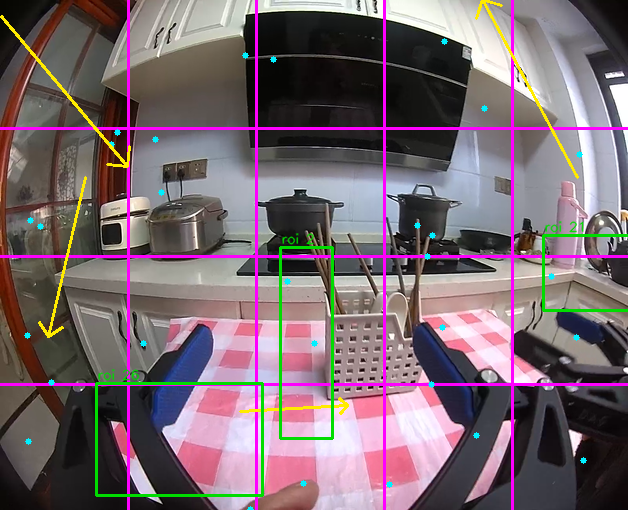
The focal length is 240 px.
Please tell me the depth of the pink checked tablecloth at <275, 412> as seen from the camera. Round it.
29 centimetres

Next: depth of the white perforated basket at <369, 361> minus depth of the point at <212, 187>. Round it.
-76 centimetres

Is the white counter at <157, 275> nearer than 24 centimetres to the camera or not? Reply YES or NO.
NO

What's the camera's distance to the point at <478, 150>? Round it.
104 centimetres

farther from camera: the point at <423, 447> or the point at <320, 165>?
the point at <320, 165>

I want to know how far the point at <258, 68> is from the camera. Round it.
68 centimetres

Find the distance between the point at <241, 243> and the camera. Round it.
106 centimetres

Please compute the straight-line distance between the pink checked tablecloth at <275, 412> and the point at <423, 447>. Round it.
21 centimetres

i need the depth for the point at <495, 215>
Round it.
113 centimetres

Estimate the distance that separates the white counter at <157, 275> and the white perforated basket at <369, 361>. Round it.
60 centimetres

